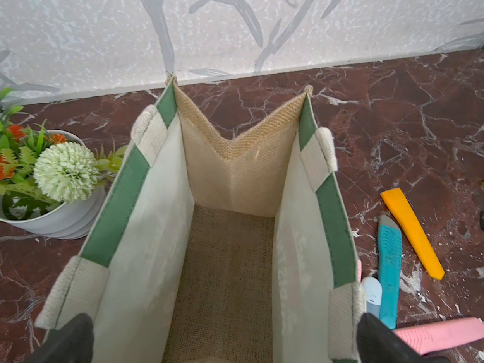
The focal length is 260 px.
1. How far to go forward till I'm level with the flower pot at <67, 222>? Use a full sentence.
Along the tool axis, the flower pot at <67, 222> sits beyond the tool tip by 0.216 m.
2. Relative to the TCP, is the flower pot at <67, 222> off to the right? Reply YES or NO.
NO
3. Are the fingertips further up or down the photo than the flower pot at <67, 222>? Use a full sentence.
In the photo, the fingertips appear further down.
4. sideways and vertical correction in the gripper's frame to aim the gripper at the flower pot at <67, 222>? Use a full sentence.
The alignment correction needed for the flower pot at <67, 222> in the gripper frame is 0.207 m to the left and 0.109 m down.
